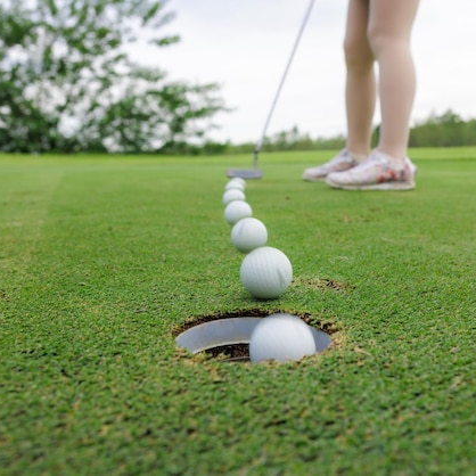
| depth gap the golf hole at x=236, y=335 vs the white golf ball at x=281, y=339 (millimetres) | 86 |
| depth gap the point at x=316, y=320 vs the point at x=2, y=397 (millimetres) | 119 |
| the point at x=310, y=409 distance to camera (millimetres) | 415 |
